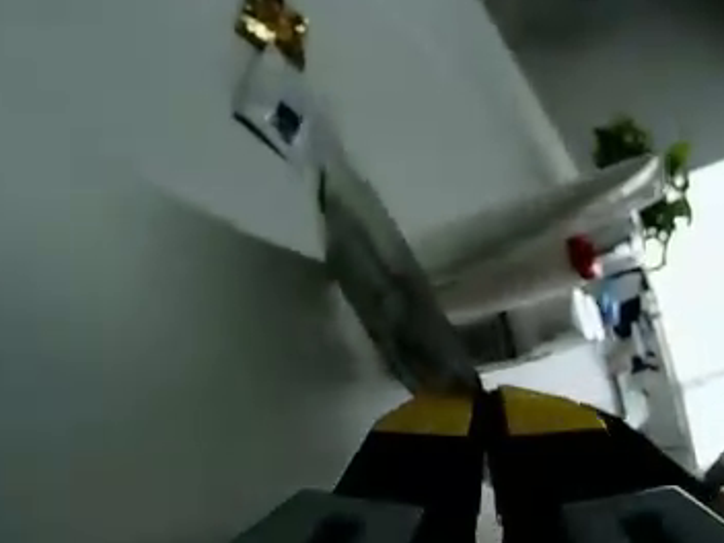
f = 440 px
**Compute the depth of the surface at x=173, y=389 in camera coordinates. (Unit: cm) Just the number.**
15.3

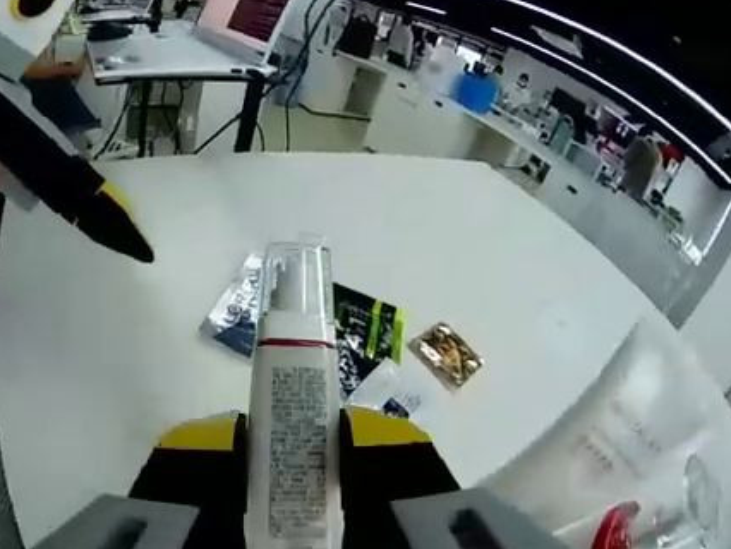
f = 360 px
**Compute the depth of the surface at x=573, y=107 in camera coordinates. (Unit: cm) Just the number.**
387.2

